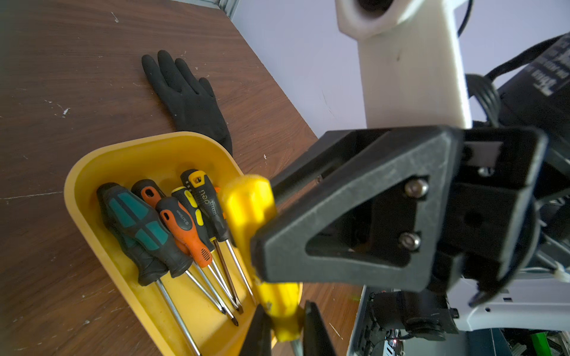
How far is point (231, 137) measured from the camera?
1.242 feet

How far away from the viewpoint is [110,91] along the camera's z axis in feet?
0.912

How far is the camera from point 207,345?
0.227 meters

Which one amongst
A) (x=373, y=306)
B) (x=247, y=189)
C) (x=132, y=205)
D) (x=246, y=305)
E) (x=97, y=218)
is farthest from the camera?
(x=373, y=306)

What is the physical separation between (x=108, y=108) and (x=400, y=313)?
0.554 m

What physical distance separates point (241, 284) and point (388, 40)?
0.284m

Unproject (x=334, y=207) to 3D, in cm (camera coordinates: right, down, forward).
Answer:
(1.6, 0.5, 6.6)

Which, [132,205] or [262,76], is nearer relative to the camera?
[132,205]

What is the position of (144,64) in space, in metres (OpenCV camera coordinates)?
(-0.220, -0.186, 0.311)

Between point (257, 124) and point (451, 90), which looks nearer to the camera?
point (451, 90)

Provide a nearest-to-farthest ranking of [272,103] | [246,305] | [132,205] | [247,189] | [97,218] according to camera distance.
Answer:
[247,189] < [132,205] < [97,218] < [246,305] < [272,103]

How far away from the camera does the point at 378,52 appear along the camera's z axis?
0.315 feet

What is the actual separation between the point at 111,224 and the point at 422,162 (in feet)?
0.841

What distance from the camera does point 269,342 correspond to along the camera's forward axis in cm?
6.8

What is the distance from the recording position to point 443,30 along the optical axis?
0.252ft

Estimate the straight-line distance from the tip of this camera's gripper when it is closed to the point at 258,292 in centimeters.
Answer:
2.8

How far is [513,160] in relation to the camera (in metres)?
0.074

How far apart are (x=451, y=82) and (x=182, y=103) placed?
343mm

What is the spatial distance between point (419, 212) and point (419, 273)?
26mm

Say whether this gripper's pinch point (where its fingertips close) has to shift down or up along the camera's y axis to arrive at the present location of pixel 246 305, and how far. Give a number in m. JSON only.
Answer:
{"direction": "down", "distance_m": 0.092}

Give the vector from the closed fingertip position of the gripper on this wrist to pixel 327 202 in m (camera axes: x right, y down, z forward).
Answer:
(0.013, -0.047, -0.030)

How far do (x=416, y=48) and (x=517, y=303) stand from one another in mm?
357

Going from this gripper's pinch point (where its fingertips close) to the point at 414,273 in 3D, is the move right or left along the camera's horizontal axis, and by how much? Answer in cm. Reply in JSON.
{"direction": "right", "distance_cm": 5.4}

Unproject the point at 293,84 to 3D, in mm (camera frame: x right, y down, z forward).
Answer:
(23, -294, 583)

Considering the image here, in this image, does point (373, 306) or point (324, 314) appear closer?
point (324, 314)

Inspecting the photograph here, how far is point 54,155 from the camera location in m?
0.214

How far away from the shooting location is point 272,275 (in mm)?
62
